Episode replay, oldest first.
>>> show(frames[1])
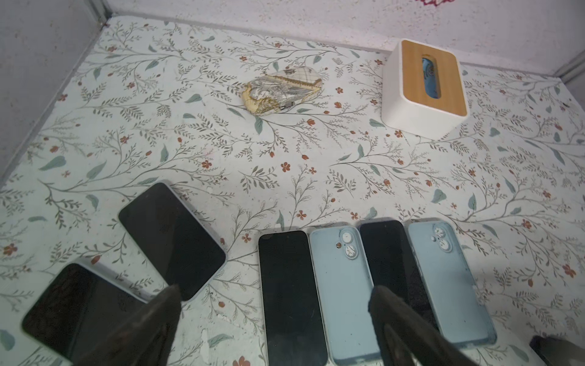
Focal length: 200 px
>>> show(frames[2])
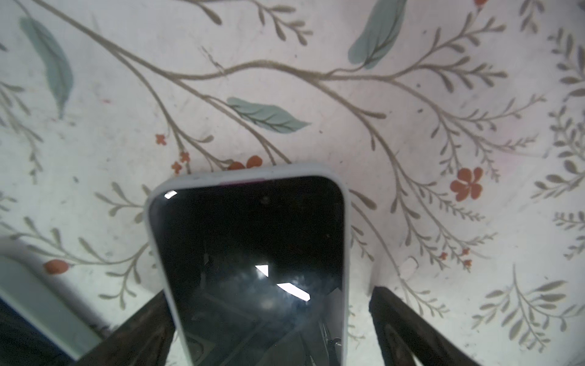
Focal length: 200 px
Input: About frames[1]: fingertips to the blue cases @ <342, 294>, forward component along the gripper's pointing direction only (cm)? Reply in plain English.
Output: The approach-axis offset between the TCP and the blue cases @ <342, 294> is 12 centimetres.
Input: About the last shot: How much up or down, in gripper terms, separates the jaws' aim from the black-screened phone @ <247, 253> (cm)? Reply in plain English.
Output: Relative to where the jaws point in the wrist view, the black-screened phone @ <247, 253> is 3 centimetres up.
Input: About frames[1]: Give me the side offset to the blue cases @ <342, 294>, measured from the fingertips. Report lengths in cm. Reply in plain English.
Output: The left-right offset of the blue cases @ <342, 294> with respect to the end effector is 9 centimetres to the right.
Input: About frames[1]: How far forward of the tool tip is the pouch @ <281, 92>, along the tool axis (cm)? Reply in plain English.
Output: The remaining forward travel before the fingers are even with the pouch @ <281, 92> is 33 centimetres.
